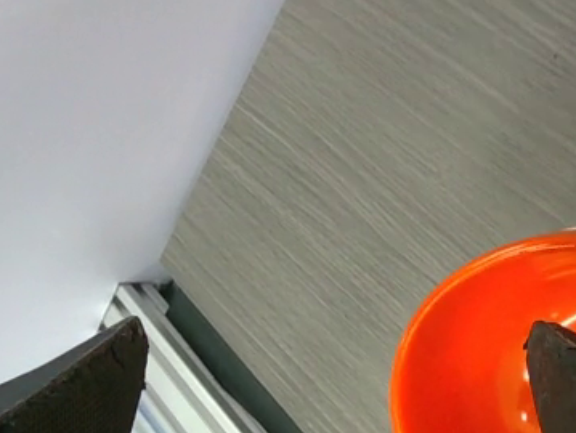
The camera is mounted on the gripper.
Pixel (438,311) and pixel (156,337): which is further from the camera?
pixel (156,337)
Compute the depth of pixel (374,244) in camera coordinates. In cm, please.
35.4 cm
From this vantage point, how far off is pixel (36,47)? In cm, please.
35.4 cm
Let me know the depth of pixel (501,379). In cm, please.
18.2 cm
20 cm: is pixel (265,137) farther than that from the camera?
yes
